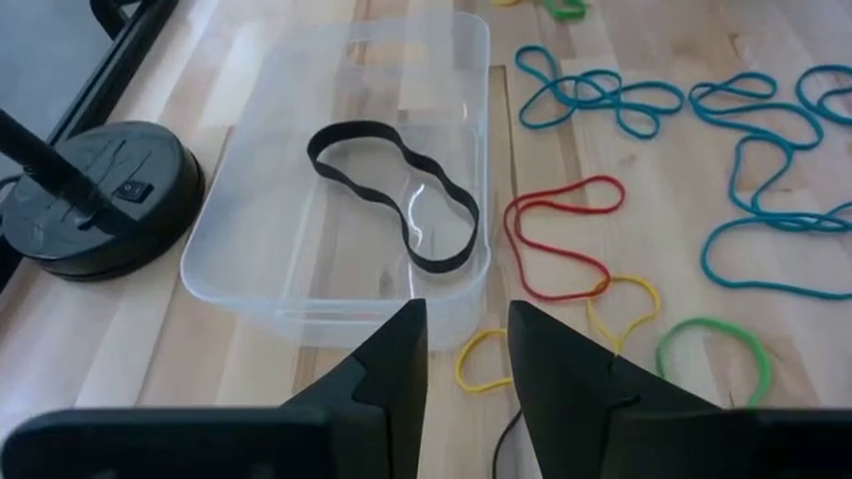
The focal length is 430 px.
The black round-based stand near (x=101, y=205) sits 0.293 m from the gripper's fingertips.
